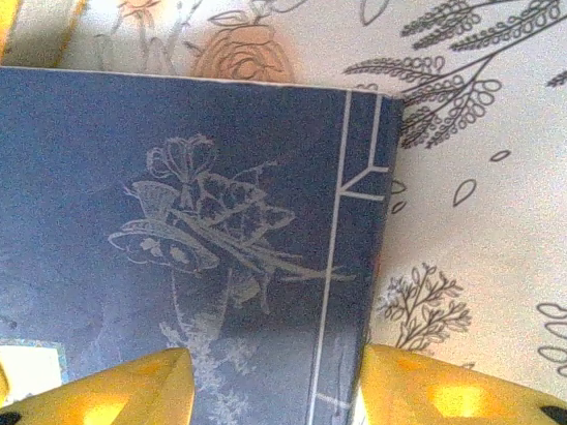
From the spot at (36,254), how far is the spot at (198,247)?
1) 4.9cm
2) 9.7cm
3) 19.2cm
1)
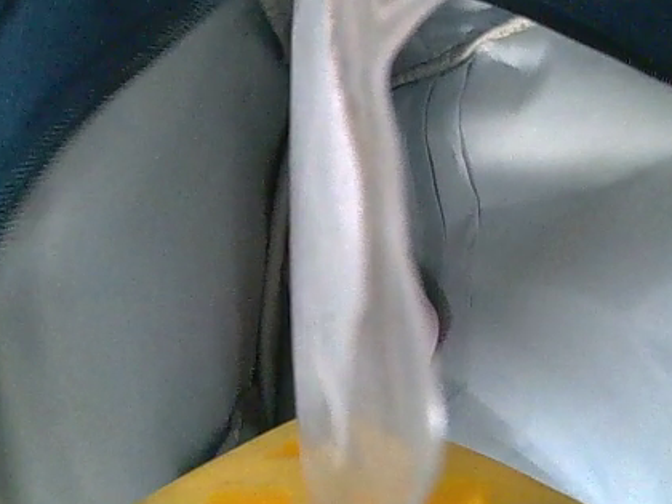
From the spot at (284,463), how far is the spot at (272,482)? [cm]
0.5cm.
